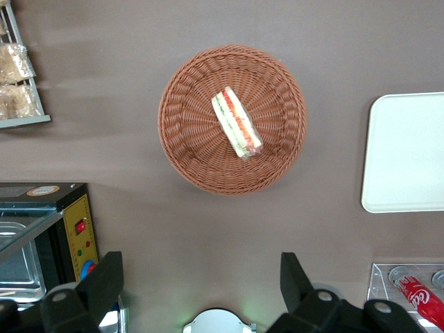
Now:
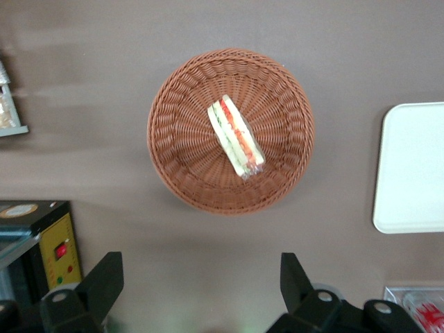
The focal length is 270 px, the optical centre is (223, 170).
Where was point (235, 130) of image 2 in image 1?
[236, 117]
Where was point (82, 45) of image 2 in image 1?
[99, 42]
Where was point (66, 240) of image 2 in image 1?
[85, 218]
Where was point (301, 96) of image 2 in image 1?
[295, 87]
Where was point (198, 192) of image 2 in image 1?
[202, 174]
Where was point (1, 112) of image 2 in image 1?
[29, 102]
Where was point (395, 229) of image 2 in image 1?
[381, 210]
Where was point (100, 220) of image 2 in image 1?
[114, 200]
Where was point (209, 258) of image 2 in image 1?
[213, 236]
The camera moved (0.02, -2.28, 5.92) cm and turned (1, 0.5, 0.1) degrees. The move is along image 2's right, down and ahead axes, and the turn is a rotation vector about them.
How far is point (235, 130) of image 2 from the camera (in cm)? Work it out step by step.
Same point in image 1: (236, 117)
Lens distortion: small
Corrected for the turn = (236, 117) rotated by (-1, -0.5, -0.1) degrees = (234, 122)
Parallax in y = 122 − 130 = -8 px, too small to triangulate
Depth by eye ≈ 43.5 cm
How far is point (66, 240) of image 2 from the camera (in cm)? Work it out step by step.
Same point in image 1: (85, 218)
Lens distortion: small
Corrected for the turn = (85, 218) rotated by (-1, -0.5, -0.1) degrees = (82, 223)
Parallax in y = 223 − 240 = -17 px
Pixels from centre = 223 − 170 = 53 px
Depth = (focal length × move down − pixels from centre × move ahead) / parallax = (270 × (-2.28) − 53 × 5.92) / (-17) = (-615.6 − 313.76) / (-17) = -929.36 / (-17) = 54.7 cm
